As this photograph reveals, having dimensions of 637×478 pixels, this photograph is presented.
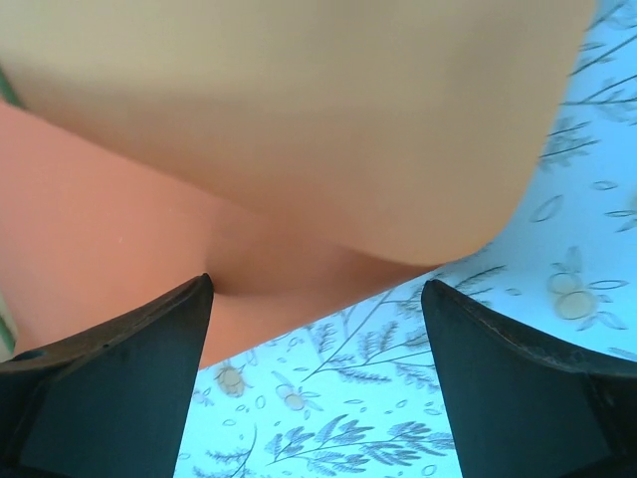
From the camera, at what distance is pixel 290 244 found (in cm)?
17.4

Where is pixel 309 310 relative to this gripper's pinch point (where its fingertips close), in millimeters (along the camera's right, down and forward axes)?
(-4, 15, 33)

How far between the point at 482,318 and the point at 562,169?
2.61 inches

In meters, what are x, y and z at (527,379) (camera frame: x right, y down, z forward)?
(0.040, 0.028, 0.075)

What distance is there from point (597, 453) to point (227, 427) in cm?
21.2

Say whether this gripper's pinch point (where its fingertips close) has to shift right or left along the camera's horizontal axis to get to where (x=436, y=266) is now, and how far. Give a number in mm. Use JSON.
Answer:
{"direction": "right", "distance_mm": 48}

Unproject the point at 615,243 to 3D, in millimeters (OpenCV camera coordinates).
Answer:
(102, 2, 134)

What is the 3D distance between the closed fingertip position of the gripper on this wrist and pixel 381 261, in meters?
0.031

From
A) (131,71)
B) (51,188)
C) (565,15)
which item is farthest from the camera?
(51,188)

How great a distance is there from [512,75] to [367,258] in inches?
3.30

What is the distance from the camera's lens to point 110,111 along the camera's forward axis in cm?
18.2

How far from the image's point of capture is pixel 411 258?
0.158m

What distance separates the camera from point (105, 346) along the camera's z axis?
0.082m

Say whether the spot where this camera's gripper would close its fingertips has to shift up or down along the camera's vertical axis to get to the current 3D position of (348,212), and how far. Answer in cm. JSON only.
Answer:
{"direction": "up", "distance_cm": 2.9}

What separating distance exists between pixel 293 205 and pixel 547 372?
0.389 ft

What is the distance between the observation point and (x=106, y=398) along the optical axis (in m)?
0.078

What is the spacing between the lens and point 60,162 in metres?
0.201

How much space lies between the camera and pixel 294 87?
15.2 cm

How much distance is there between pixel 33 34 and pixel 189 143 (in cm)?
9.3

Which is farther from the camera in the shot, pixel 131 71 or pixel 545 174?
pixel 131 71

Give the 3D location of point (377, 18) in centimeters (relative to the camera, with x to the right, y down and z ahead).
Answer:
(2.0, -7.6, 13.5)

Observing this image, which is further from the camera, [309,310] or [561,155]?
[309,310]

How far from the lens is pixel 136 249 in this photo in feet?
0.672

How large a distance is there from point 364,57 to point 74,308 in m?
0.221

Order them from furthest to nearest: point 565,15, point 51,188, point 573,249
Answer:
point 51,188 → point 573,249 → point 565,15

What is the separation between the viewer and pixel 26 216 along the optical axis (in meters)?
0.222

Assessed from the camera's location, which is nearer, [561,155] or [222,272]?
[561,155]
